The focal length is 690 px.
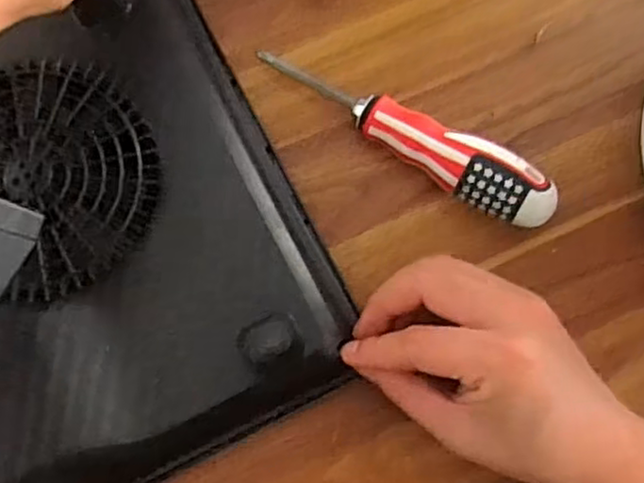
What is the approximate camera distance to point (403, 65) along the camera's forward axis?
41.2 centimetres

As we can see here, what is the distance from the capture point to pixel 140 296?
34.2 centimetres

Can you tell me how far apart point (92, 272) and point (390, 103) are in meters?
0.179

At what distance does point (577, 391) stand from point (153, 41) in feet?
0.906

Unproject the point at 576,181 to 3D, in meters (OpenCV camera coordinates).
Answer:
(0.144, -0.034, 0.389)

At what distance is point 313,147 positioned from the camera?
400mm

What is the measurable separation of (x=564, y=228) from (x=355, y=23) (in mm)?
173

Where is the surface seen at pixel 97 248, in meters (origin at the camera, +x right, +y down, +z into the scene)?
(-0.109, 0.004, 0.338)

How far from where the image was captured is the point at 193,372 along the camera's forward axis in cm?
34.1

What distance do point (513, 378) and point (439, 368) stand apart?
0.108 ft

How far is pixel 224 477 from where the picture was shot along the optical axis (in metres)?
0.361

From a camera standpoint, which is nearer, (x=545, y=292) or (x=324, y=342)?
(x=324, y=342)

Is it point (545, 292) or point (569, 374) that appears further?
point (545, 292)

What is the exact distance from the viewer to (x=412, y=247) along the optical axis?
388mm

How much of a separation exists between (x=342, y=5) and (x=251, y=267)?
0.178m

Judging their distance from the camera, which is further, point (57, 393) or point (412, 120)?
point (412, 120)

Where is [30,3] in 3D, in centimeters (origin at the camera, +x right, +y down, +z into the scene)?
(-11.6, -9.5, 27.9)

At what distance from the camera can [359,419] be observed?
362 millimetres

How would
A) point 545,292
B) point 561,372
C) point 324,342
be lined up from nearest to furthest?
point 561,372
point 324,342
point 545,292

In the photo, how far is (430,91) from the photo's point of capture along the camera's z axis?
16.16 inches

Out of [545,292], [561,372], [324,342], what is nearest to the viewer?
[561,372]

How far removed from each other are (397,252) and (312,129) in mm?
87

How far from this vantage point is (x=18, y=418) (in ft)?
1.048
